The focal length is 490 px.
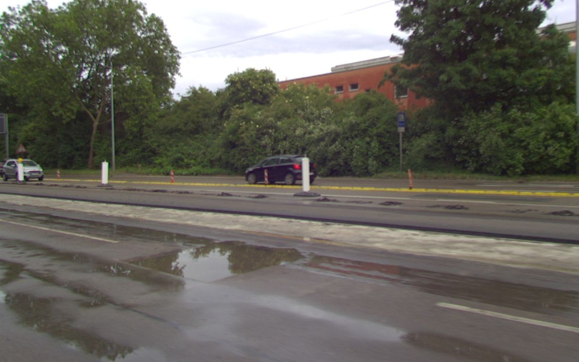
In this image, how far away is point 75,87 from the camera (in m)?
52.3

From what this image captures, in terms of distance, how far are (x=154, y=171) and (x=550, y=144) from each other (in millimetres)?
30748

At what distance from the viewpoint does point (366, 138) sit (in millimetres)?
27349

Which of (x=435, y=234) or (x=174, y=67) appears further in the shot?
(x=174, y=67)

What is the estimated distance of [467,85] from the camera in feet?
74.5

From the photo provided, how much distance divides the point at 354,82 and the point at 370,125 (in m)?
10.9

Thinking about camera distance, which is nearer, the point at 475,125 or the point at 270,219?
the point at 270,219

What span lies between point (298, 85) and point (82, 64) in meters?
26.9

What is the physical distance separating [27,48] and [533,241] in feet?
158

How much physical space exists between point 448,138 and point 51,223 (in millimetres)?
18358

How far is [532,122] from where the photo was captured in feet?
69.6

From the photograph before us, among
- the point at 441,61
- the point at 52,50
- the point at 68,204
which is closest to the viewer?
the point at 68,204

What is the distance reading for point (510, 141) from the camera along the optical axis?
71.1ft

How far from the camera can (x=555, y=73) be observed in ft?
69.7

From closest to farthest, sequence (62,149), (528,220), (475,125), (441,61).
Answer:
(528,220)
(475,125)
(441,61)
(62,149)

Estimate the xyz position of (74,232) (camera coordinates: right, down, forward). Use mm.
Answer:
(-4352, 1002, 9818)

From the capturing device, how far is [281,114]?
3345 cm

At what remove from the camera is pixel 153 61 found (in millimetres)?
49046

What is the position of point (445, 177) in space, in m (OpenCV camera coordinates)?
(7.39, -0.17, 23.25)

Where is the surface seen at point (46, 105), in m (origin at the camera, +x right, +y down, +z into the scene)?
(-23.31, -7.02, 45.96)

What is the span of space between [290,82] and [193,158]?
10.8 meters

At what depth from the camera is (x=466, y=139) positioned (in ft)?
77.6

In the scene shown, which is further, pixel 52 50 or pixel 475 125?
pixel 52 50
